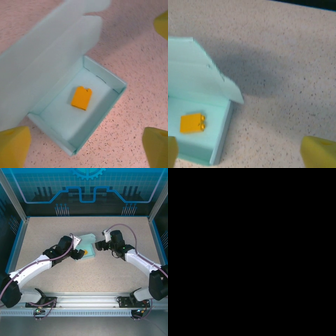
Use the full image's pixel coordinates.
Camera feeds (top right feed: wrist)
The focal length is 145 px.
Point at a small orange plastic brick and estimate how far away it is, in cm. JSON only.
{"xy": [192, 122], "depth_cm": 25.7}
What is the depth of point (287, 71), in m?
0.297
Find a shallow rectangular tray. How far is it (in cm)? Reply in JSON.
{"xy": [219, 142], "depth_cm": 21.3}
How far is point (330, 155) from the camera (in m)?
0.066
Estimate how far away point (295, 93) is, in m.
0.273
